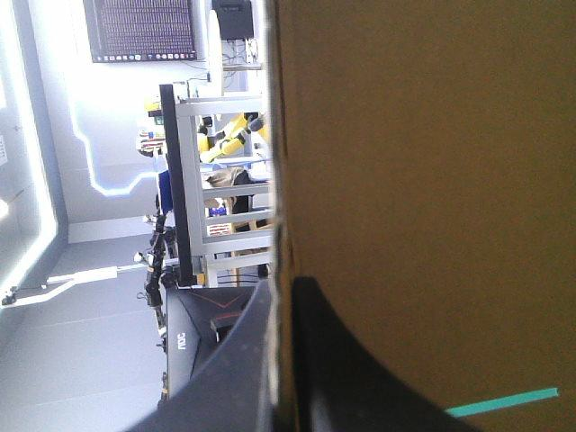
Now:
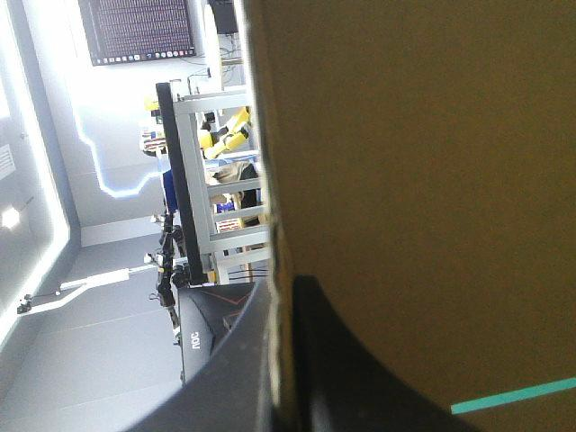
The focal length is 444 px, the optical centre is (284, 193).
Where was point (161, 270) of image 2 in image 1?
[151, 270]
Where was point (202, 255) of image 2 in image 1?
[194, 257]
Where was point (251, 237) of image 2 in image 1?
[242, 242]
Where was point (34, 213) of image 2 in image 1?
[23, 206]
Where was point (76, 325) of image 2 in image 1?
[58, 321]
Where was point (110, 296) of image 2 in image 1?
[94, 294]
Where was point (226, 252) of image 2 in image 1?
[216, 256]
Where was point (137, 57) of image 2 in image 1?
[137, 57]
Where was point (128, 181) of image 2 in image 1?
[120, 180]
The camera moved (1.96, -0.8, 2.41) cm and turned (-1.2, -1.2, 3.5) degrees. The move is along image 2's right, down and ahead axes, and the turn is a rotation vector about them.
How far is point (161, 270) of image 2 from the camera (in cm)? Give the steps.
In image 1: (151, 270)
Lens distortion: small
Corrected for the turn = (151, 270) rotated by (1.2, 1.2, -3.5) degrees = (166, 268)
Shift in x = 166 - 161 = 5 px, too small to triangulate
Depth ≈ 224.1 cm
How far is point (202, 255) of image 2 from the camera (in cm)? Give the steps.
In image 1: (194, 257)
Lens distortion: small
Corrected for the turn = (194, 257) rotated by (1.2, 1.2, -3.5) degrees = (208, 252)
Shift in x = 208 - 202 = 6 px, too small to triangulate
Depth ≈ 212.7 cm
